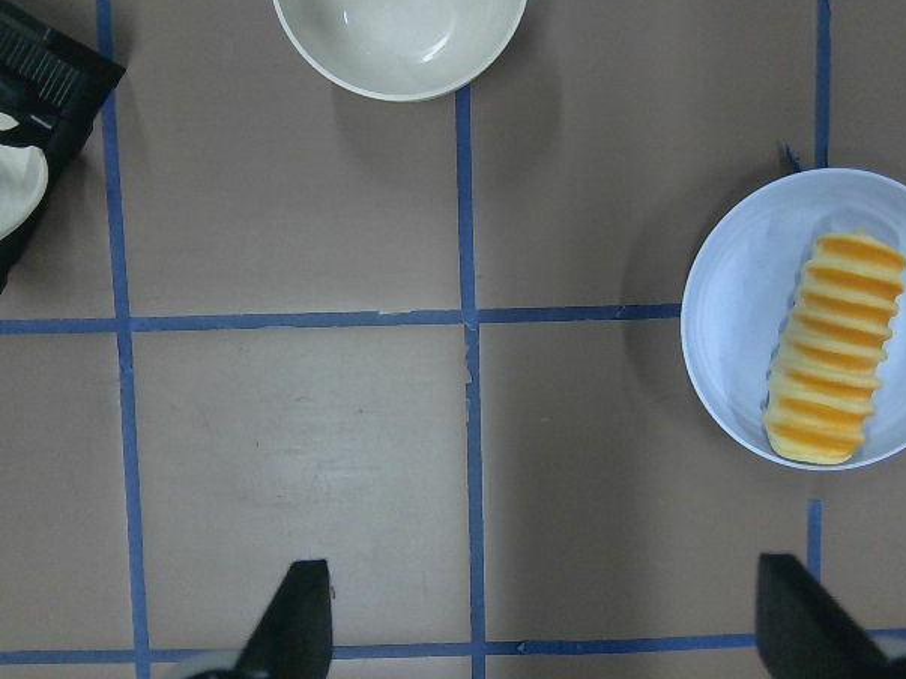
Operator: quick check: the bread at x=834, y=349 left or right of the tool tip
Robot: right
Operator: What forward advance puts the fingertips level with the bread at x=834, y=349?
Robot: 28 centimetres
